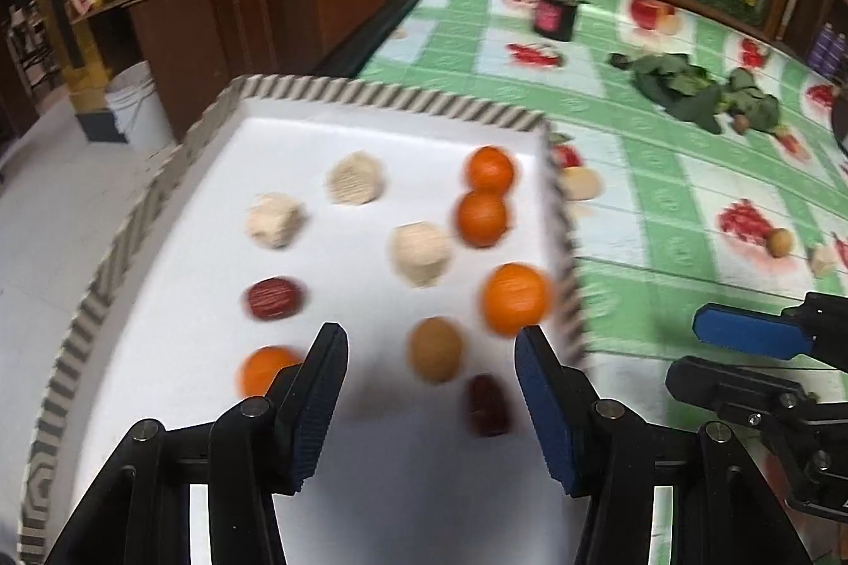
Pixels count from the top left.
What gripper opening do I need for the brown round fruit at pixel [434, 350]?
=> approx. 2 cm
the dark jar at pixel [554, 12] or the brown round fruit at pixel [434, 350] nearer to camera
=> the brown round fruit
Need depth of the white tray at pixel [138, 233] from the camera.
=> approx. 16 cm
